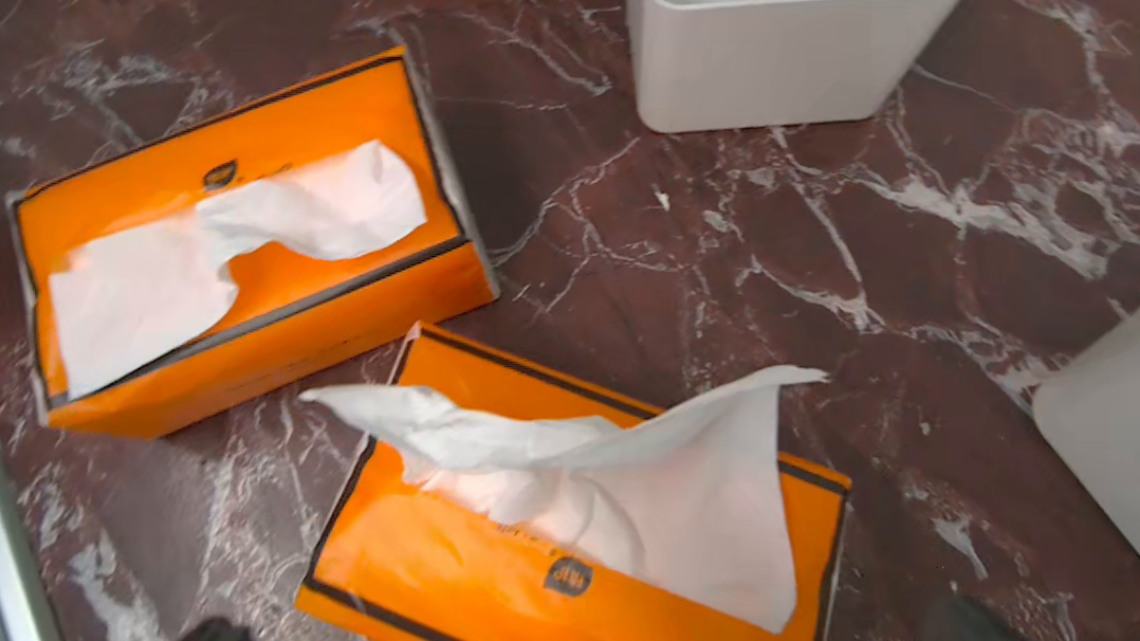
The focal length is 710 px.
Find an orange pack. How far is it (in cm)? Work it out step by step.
Location: (316, 311)
Edges: (32, 337), (452, 172)
Apparent span = √((452 - 32)² + (337 - 172)²) = 451 px
Real span ≈ 15.2 cm
Depth = focal length · real span / apparent span = 710 · 15.2 / 451 = 23.9 cm
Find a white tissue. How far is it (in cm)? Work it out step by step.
Location: (140, 289)
Edges: (55, 334), (403, 163)
Apparent span = √((403 - 55)² + (334 - 163)²) = 388 px
Real span ≈ 12.8 cm
Depth = focal length · real span / apparent span = 710 · 12.8 / 388 = 23.4 cm
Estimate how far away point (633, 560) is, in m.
0.208
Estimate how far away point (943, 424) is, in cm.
30.2
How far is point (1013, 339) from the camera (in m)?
0.316
